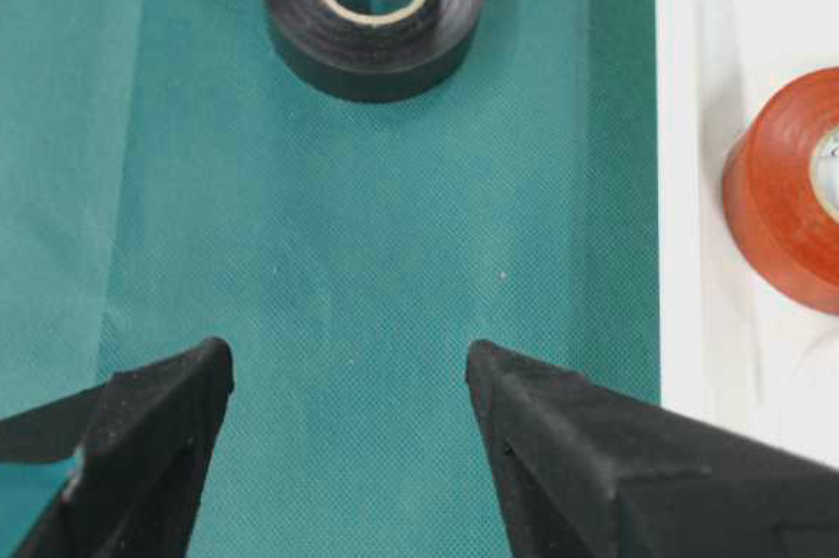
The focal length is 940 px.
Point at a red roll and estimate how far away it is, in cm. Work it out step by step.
Location: (789, 188)
Opposite edges: (780, 88), (780, 292)
Size in the image = 292 - 88 = 204 px
Actual size ≈ 6.0 cm
Distance = focal length × actual size / size in the image = 940 × 6.0 / 204 = 27.6 cm
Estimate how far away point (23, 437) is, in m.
0.101
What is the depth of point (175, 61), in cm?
30.2
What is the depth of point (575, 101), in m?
0.301
